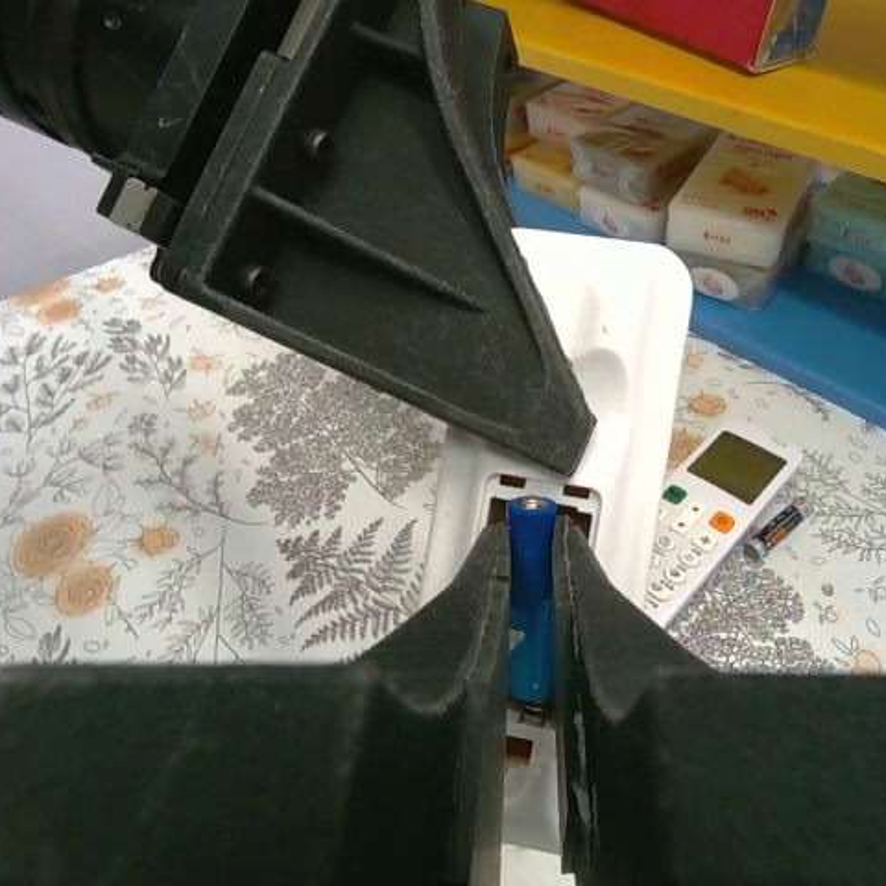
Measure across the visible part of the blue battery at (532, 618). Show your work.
Actual span ≈ 4.1 cm
Edges: (532, 497), (532, 702)
Apparent span = 702 − 497 = 205 px
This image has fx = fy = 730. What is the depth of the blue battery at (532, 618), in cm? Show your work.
Distance from the camera = focal length × actual span / apparent span = 730 × 4.1 / 205 = 14.6 cm
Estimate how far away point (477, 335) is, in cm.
14.3
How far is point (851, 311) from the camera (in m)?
0.445
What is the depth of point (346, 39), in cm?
13.9
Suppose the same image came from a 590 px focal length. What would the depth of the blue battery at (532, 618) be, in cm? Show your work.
Distance from the camera = focal length × actual span / apparent span = 590 × 4.1 / 205 = 11.8 cm
